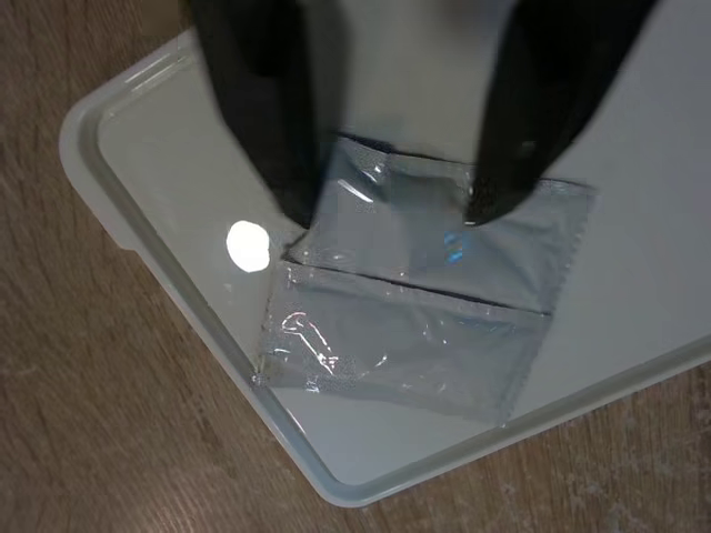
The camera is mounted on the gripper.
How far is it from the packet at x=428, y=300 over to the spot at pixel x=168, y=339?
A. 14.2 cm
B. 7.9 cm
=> B.
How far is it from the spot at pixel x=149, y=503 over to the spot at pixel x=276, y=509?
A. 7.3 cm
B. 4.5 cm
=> B.
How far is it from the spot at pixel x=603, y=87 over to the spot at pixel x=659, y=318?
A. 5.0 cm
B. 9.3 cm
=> B.
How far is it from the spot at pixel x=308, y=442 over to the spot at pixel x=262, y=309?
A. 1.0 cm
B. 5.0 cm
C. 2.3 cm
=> B.
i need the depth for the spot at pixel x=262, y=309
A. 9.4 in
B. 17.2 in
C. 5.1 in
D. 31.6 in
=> C.
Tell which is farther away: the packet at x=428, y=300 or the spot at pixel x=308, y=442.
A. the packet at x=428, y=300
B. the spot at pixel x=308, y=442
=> B.
